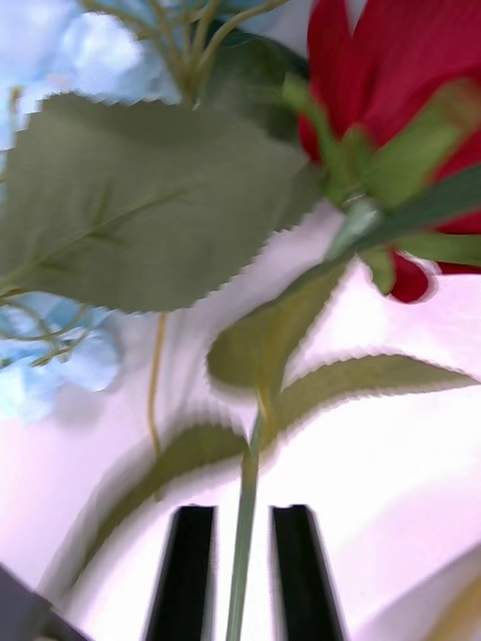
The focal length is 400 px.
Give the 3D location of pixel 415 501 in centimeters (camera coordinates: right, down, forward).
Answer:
(9.2, 9.1, 19.9)

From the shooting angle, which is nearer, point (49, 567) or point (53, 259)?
point (53, 259)

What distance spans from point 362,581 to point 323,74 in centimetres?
24.8

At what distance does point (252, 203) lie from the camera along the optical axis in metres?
0.144

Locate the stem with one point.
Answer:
[244,541]

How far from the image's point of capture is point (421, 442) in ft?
0.625

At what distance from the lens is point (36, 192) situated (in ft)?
0.449

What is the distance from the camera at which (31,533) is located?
270 millimetres

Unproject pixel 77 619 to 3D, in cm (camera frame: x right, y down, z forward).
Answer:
(-11.4, 21.5, 28.1)

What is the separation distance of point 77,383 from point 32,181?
0.113 metres

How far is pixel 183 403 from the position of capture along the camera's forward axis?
21.5 centimetres

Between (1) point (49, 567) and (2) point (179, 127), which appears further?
(1) point (49, 567)

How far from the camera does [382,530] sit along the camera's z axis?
0.680 ft

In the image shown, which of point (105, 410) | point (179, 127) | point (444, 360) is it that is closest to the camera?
point (179, 127)

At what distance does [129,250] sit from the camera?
0.487ft

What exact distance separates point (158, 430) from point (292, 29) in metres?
0.200

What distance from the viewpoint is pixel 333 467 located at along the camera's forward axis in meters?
0.204

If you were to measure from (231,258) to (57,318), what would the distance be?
90 mm
